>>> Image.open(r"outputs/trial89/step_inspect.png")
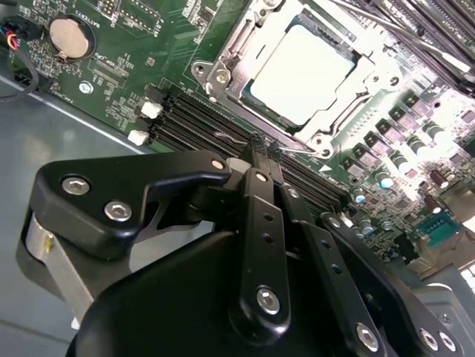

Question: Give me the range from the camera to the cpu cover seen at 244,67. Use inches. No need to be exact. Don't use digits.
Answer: Six inches.

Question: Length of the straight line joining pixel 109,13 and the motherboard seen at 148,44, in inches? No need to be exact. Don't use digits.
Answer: One inch.

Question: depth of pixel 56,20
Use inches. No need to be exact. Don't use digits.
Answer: Six inches.

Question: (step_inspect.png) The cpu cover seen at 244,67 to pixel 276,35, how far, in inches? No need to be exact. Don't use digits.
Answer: One inch.

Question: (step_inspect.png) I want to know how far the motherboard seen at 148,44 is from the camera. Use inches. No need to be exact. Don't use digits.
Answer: Six inches.

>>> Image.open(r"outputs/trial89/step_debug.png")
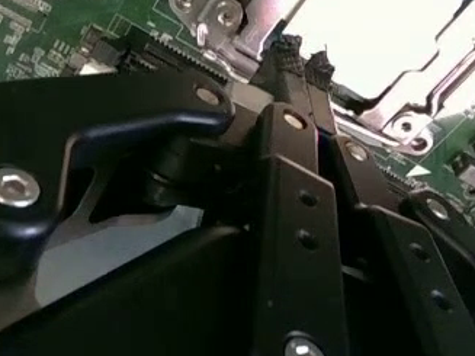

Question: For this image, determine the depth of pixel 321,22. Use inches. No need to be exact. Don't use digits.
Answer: Six inches.

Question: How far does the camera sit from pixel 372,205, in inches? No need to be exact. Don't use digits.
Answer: Four inches.

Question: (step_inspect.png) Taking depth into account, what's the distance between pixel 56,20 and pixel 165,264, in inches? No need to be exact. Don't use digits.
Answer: Six inches.

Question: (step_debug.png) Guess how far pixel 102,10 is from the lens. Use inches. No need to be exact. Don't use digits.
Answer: Seven inches.

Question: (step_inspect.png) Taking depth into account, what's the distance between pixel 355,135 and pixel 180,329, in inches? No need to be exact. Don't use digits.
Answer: Six inches.

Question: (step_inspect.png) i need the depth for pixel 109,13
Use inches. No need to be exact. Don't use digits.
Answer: Six inches.

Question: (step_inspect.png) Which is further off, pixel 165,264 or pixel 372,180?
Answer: Pixel 372,180.

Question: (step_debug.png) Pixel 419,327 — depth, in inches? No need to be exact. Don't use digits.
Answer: Three inches.

